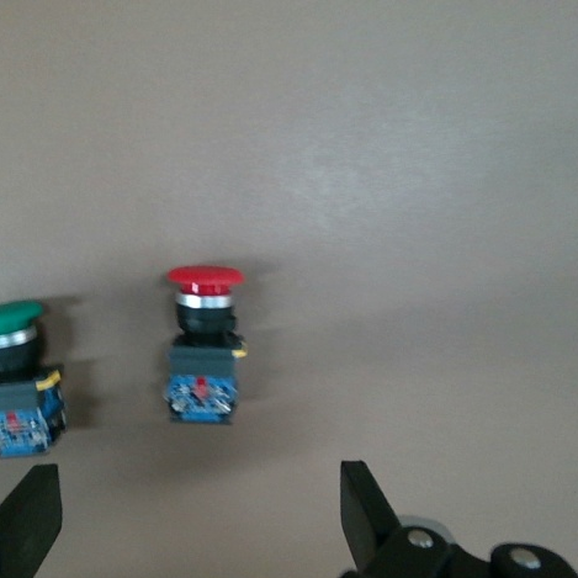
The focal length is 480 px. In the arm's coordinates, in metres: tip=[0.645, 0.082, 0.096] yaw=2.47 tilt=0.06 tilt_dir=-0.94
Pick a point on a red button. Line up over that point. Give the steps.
Red button: pixel (203, 358)
Where the gripper would land: (218, 399)
Offset right in the picture ≈ -0.008 m
Offset up in the picture ≈ 0.021 m
Picture right, in the arm's axes = (cos(yaw), sin(yaw)) = (cos(2.47), sin(2.47)) = (-0.783, 0.622)
Picture up, in the arm's axes = (-sin(yaw), cos(yaw)) = (-0.622, -0.783)
Move = offset right × picture right + offset up × picture up = -0.008 × (-0.783, 0.622) + 0.021 × (-0.622, -0.783) = (-0.007, -0.021) m
Goal = tip + move = (0.645, 0.082) + (-0.007, -0.021) = (0.638, 0.061) m
Distance to move = √((-0.007)² + (-0.021)²) = 0.022 m
Lined up before moving (within 0.02 m)? 0.022 ≥ 0.02, so no
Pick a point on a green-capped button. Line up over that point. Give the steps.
Green-capped button: pixel (15, 382)
Where the gripper would land: (218, 399)
Offset right in the picture ≈ -0.107 m
Offset up in the picture ≈ 0.007 m
Picture right, in the arm's axes = (cos(yaw), sin(yaw)) = (cos(2.47), sin(2.47)) = (-0.783, 0.622)
Picture up, in the arm's axes = (-sin(yaw), cos(yaw)) = (-0.622, -0.783)
Move = offset right × picture right + offset up × picture up = -0.107 × (-0.783, 0.622) + 0.007 × (-0.622, -0.783) = (0.079, -0.072) m
Goal = tip + move = (0.645, 0.082) + (0.079, -0.072) = (0.724, 0.010) m
Distance to move = √(0.079² + (-0.072)²) = 0.107 m
Lined up before moving (within 0.02 m)? 0.107 ≥ 0.02, so no
